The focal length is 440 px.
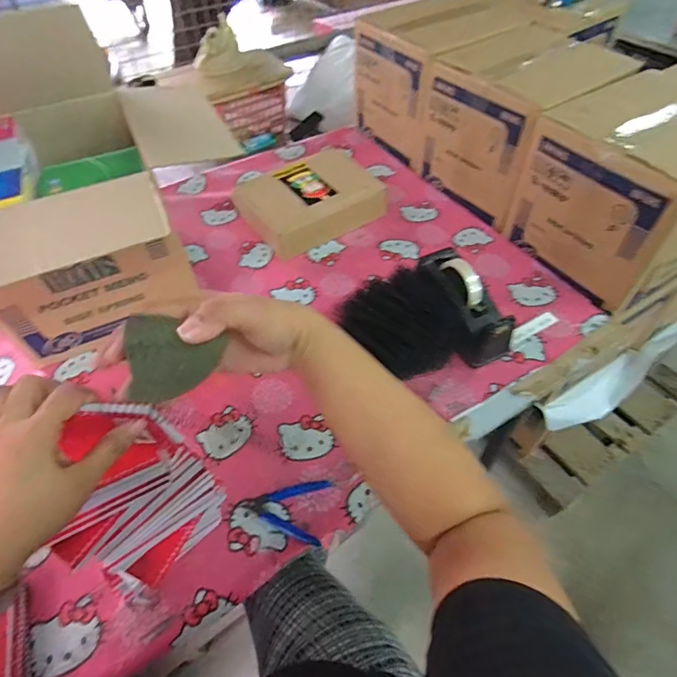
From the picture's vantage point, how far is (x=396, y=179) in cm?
107.2

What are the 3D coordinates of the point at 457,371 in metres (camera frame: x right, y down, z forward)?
(0.198, 0.055, 0.731)

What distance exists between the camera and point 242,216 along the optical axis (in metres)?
0.994

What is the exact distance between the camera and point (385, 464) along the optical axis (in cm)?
37.3

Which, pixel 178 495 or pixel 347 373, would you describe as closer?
pixel 347 373

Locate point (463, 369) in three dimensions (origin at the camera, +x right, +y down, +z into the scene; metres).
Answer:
(0.208, 0.052, 0.732)

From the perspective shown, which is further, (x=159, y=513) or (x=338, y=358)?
(x=159, y=513)

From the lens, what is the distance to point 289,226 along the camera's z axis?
89.3 centimetres

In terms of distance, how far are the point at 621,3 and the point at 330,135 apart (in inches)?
29.11

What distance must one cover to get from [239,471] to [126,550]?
0.197 metres

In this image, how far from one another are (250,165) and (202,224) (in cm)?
25.1

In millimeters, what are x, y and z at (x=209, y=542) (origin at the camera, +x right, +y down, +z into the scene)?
(-170, 269, 580)

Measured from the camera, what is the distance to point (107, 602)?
1.767 feet

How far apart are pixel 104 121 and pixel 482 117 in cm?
70.4

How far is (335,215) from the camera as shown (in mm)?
896

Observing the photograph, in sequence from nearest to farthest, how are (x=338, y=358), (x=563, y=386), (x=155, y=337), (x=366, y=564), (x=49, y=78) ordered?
(x=155, y=337)
(x=338, y=358)
(x=49, y=78)
(x=563, y=386)
(x=366, y=564)

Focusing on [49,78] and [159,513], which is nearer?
[159,513]

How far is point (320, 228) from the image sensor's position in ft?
2.954

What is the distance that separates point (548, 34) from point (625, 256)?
58.2 centimetres

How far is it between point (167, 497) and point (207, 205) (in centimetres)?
75.3

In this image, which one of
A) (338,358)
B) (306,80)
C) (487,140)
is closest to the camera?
(338,358)

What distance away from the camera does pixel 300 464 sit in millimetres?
646

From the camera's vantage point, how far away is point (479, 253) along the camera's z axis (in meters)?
0.889
